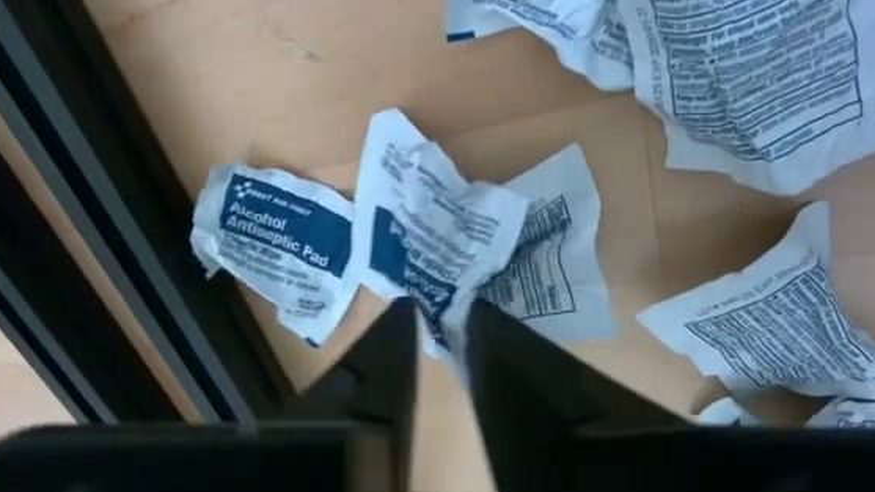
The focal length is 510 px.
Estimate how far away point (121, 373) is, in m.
0.171
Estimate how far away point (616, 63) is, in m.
0.092
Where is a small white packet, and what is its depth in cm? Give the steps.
Position in the image: (270, 219)
Endpoints: (205, 185), (356, 291)
Size in the image = sqrt((356 - 205)^2 + (291 - 185)^2) = 184 px
Real size ≈ 4.7 cm
Distance = focal length * real size / size in the image = 510 * 4.7 / 184 = 13.0 cm
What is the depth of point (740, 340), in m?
0.112
